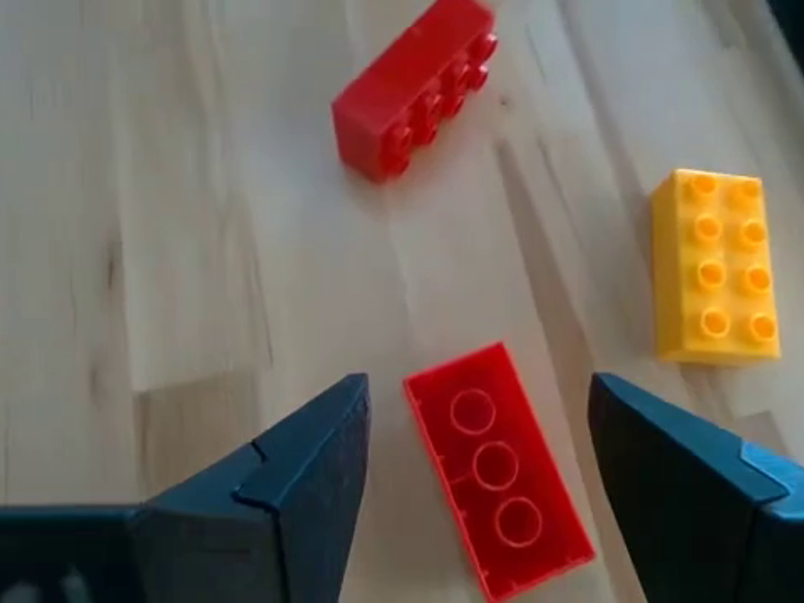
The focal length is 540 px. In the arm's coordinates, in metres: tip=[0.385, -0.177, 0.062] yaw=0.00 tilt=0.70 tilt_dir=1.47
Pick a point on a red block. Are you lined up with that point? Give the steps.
Red block: at (499, 473)
Spot straight below the gripper: (457, 424)
Error right in the image ~ 0.012 m
Error up in the image ~ -0.014 m
Image right, in the arm's axes = (cos(yaw), sin(yaw)) = (cos(0.00), sin(0.00)) = (1.000, 0.000)
Image up, in the arm's axes = (-sin(yaw), cos(yaw)) = (0.000, 1.000)
Move = error right * image right + error up * image up = 0.012 * (1.000, 0.000) + (-0.014) * (0.000, 1.000) = (0.012, -0.014) m
Target = tip + move = (0.385, -0.177) + (0.012, -0.014) = (0.397, -0.191) m
Distance to move = sqrt(0.012**2 + (-0.014)**2) = 0.018 m
Lined up (within 0.02 m)? 0.018 < 0.02, so yes
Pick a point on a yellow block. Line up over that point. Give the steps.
Yellow block: at (712, 265)
Spot straight below the gripper: (457, 424)
Error right in the image ~ 0.084 m
Error up in the image ~ 0.050 m
Image right, in the arm's axes = (cos(yaw), sin(yaw)) = (cos(0.00), sin(0.00)) = (1.000, 0.000)
Image up, in the arm's axes = (-sin(yaw), cos(yaw)) = (0.000, 1.000)
Move = error right * image right + error up * image up = 0.084 * (1.000, 0.000) + 0.050 * (0.000, 1.000) = (0.084, 0.050) m
Target = tip + move = (0.385, -0.177) + (0.084, 0.050) = (0.469, -0.127) m
Distance to move = sqrt(0.084**2 + 0.050**2) = 0.098 m
Lined up before the move (within 0.02 m)? 0.098 >= 0.02, so no
